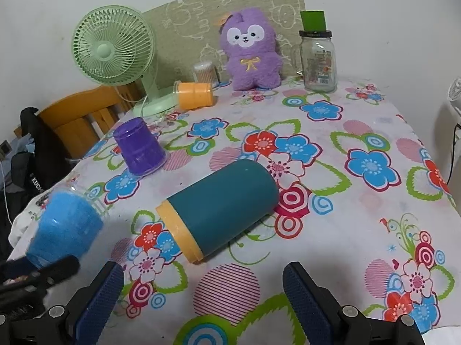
**I'd like to know the width of the purple cup at column 144, row 155. [centimetres]**
5.9 cm.

**Checking: how far is the green fan at column 113, row 41 from the purple cup at column 144, row 155, in centimetres?**
30.8 cm.

**Which one is closer to the lens, the orange cup at column 193, row 94 or the purple cup at column 144, row 155, in this image?**
The purple cup.

